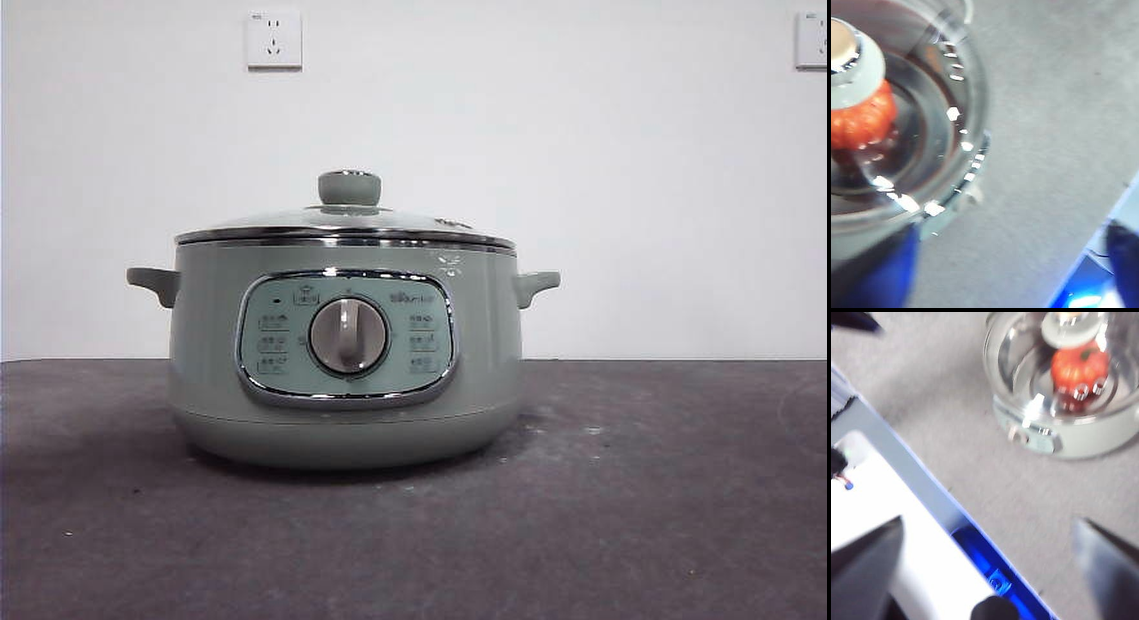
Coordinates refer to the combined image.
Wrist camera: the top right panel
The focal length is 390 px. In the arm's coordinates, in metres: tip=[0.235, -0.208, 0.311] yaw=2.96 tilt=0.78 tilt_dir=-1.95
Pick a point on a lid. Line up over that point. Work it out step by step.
Lid: at (927, 77)
Going straight down, the gripper lands at: (956, 293)
Gap right in the image: about -0.046 m
Gap up in the image: about 0.219 m
Image right, in the arm's axes = (cos(yaw), sin(yaw)) = (cos(2.96), sin(2.96)) = (-0.984, 0.181)
Image up, in the arm's axes = (-sin(yaw), cos(yaw)) = (-0.181, -0.984)
Move = gap right * image right + gap up * image up = -0.046 * (-0.984, 0.181) + 0.219 * (-0.181, -0.984) = (0.006, -0.224) m
Goal = tip + move = (0.235, -0.208) + (0.006, -0.224) = (0.241, -0.432) m
Distance to move = sqrt(0.006^2 + (-0.224)^2) = 0.224 m
Lined up before moving (within 0.02 m)? 0.224 >= 0.02, so no
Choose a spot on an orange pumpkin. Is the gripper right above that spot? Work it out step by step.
Orange pumpkin: at (850, 124)
Going straight down, the gripper lands at: (956, 293)
Gap right in the image: about -0.106 m
Gap up in the image: about 0.136 m
Image right, in the arm's axes = (cos(yaw), sin(yaw)) = (cos(2.96), sin(2.96)) = (-0.984, 0.181)
Image up, in the arm's axes = (-sin(yaw), cos(yaw)) = (-0.181, -0.984)
Move = gap right * image right + gap up * image up = -0.106 * (-0.984, 0.181) + 0.136 * (-0.181, -0.984) = (0.080, -0.153) m
Goal = tip + move = (0.235, -0.208) + (0.080, -0.153) = (0.315, -0.361) m
Distance to move = sqrt(0.080^2 + (-0.153)^2) = 0.173 m
Lined up (within 0.02 m)? 0.173 >= 0.02, so no
